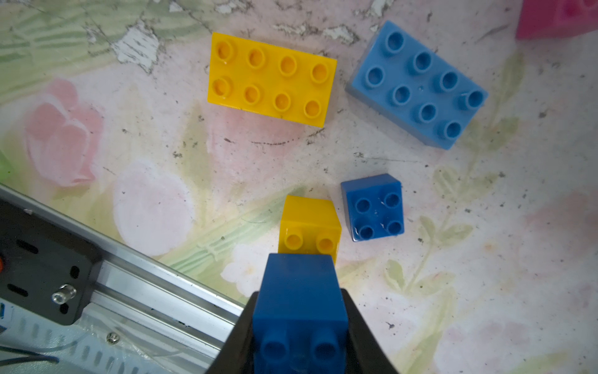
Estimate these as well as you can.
1. In this image, which is closer: the dark blue brick located at column 299, row 290 or the yellow square located at column 309, row 223?
The dark blue brick is nearer the lens.
2. Need to know the nearer one: the light blue brick located at column 417, row 83 or the point at column 109, row 346.
That would be the light blue brick located at column 417, row 83.
3. Work out whether the point at column 308, row 328 or the point at column 509, row 170 is the more distant one.
The point at column 509, row 170 lies farther out.
4. Please tell me whether the point at column 327, row 360 or the point at column 522, row 328 is farther from the camera.
I think the point at column 522, row 328.
5. Tell me which of the point at column 329, row 305 and the point at column 471, row 129 is more distant from the lens.
My answer is the point at column 471, row 129.
6. How much is the distance from the yellow square located at column 309, row 223 to the dark blue brick located at column 299, row 290 (cm)?
Around 3.4 cm.
